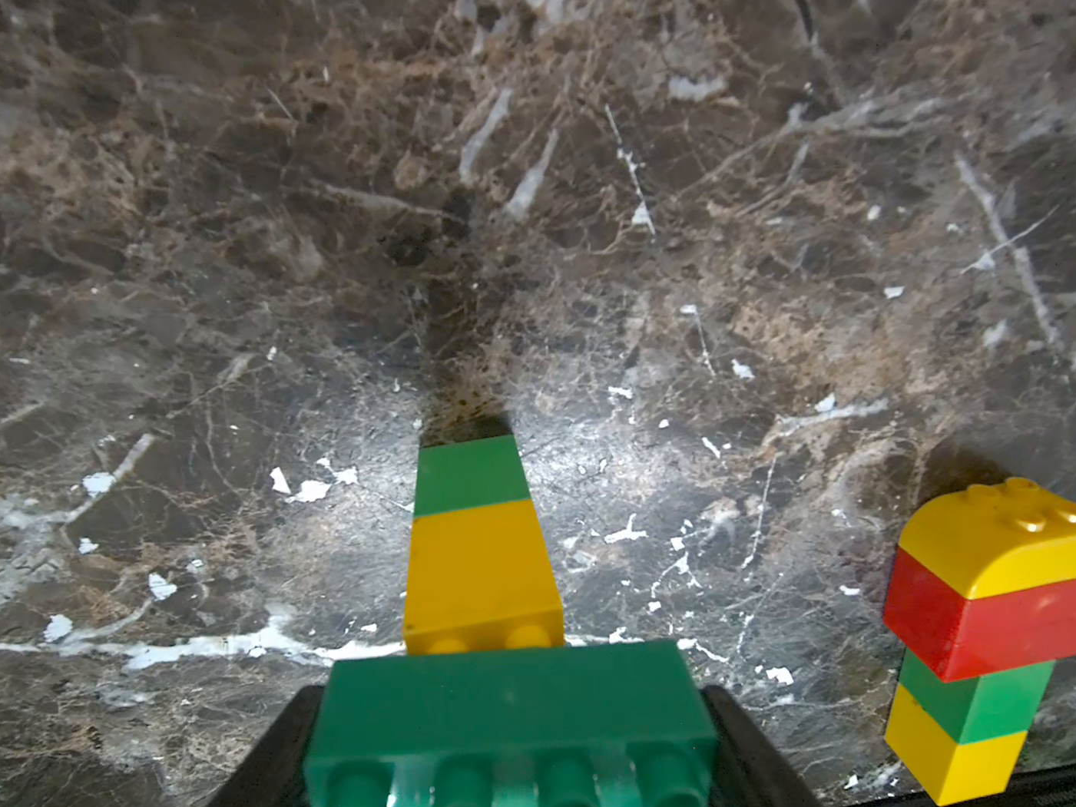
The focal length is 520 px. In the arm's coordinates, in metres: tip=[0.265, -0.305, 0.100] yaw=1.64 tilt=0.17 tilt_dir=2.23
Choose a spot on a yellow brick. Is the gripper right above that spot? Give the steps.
Yellow brick: pixel (480, 579)
Where the gripper would land: (507, 715)
Offset right in the image ≈ -0.003 m
Offset up in the image ≈ 0.012 m
Image right, in the arm's axes = (cos(yaw), sin(yaw)) = (cos(1.64), sin(1.64)) = (-0.069, 0.998)
Image up, in the arm's axes = (-sin(yaw), cos(yaw)) = (-0.998, -0.069)
Move = offset right · image right + offset up · image up = -0.003 · (-0.069, 0.998) + 0.012 · (-0.998, -0.069) = (-0.012, -0.004) m
New position = tip + move = (0.265, -0.305) + (-0.012, -0.004) = (0.253, -0.309) m
Distance to move = √((-0.012)² + (-0.004)²) = 0.013 m
Lined up (within 0.02 m)? 0.013 < 0.02, so yes
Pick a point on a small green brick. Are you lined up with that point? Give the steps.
Small green brick: pixel (987, 706)
Where the gripper would land: (507, 715)
Offset right in the image ≈ 0.201 m
Offset up in the image ≈ -0.091 m
Image right, in the arm's axes = (cos(yaw), sin(yaw)) = (cos(1.64), sin(1.64)) = (-0.069, 0.998)
Image up, in the arm's axes = (-sin(yaw), cos(yaw)) = (-0.998, -0.069)
Move = offset right · image right + offset up · image up = 0.201 · (-0.069, 0.998) + (-0.091) · (-0.998, -0.069) = (0.077, 0.207) m
New position = tip + move = (0.265, -0.305) + (0.077, 0.207) = (0.342, -0.098) m
Distance to move = √(0.077² + 0.207²) = 0.221 m
Lined up (within 0.02 m)? 0.221 ≥ 0.02, so no
